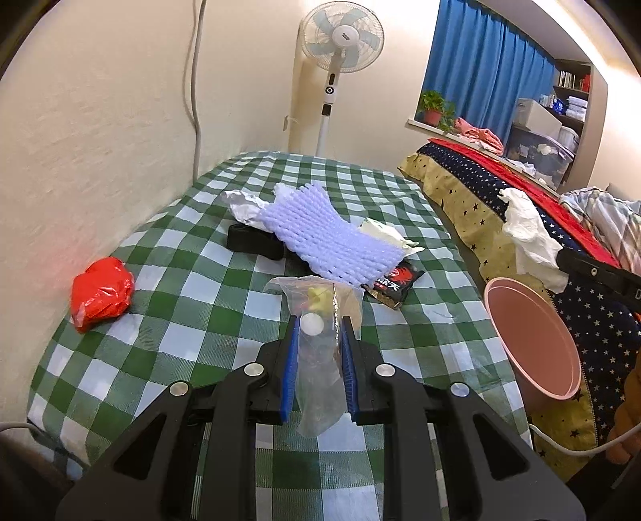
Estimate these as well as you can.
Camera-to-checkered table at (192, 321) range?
Approximately 0.179 m
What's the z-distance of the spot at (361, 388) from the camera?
Approximately 0.071 m
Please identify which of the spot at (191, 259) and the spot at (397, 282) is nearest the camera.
The spot at (191, 259)
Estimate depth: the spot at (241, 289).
Approximately 0.223 m
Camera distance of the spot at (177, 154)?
Approximately 0.316 m
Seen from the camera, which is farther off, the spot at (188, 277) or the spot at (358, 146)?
The spot at (358, 146)
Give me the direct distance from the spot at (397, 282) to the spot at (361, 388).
Approximately 0.210 m
